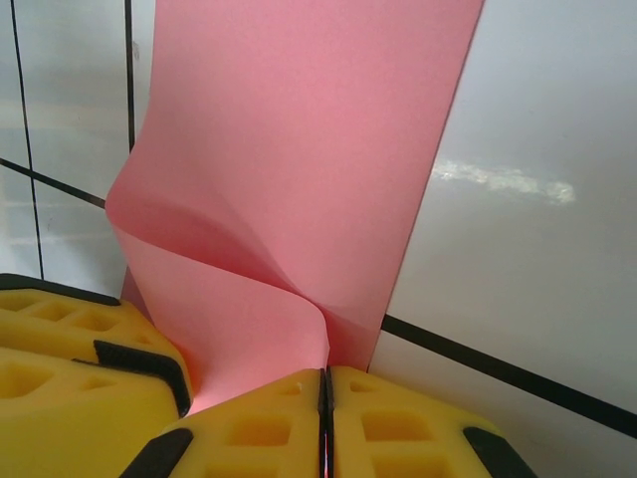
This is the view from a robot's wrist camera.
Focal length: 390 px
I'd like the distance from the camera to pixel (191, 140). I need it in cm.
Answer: about 11.4 cm
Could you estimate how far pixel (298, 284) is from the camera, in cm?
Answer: about 9.8 cm
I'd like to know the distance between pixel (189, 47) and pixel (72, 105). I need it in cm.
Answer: about 8.1 cm
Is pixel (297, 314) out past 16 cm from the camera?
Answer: no
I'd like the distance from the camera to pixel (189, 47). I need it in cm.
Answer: about 10.9 cm
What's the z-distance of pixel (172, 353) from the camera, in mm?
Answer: about 99 mm
